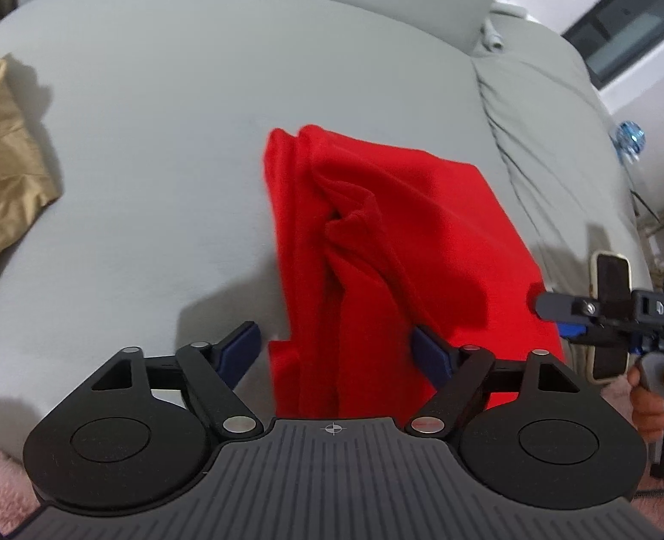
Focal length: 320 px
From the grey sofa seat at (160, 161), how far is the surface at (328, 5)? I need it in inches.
14.8 inches
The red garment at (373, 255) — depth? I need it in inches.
6.5 inches
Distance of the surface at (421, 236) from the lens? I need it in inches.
7.8 inches
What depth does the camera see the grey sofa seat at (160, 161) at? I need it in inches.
7.3 inches
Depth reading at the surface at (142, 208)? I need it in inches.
6.6 inches
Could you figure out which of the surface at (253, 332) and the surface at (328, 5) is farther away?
the surface at (328, 5)
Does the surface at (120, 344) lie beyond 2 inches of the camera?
yes
